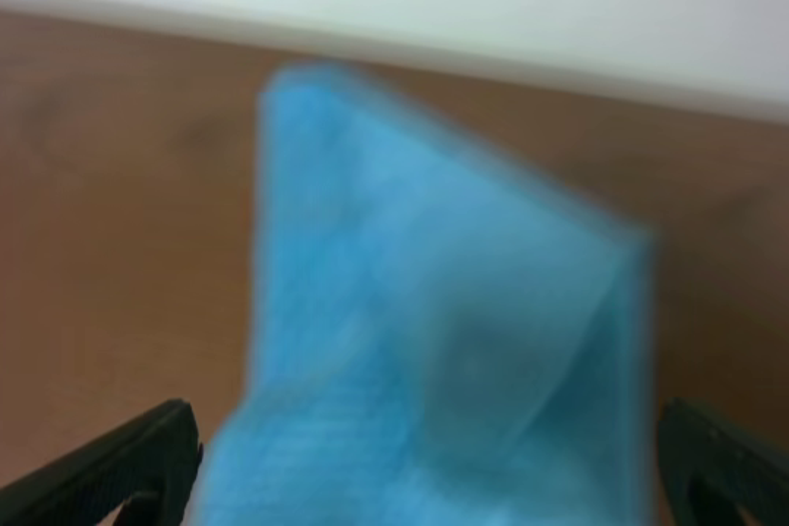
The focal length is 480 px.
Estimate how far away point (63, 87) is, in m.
0.313
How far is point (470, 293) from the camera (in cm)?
24.7
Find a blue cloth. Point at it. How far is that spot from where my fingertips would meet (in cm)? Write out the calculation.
Where the fingertips would meet: at (419, 435), depth ≈ 9.5 cm
Blue cloth: at (442, 409), depth ≈ 22.2 cm
Ahead = object depth − fingertip depth = 22.2 − 9.5 = 12.7 cm
Right of the fingertips ≈ 1.1 cm
Down from the fingertips ≈ 3.5 cm
Distance = √(ahead² + right² + down²) = √(12.7² + 1.1² + 3.5²) = 13.2 cm
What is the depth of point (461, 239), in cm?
26.0
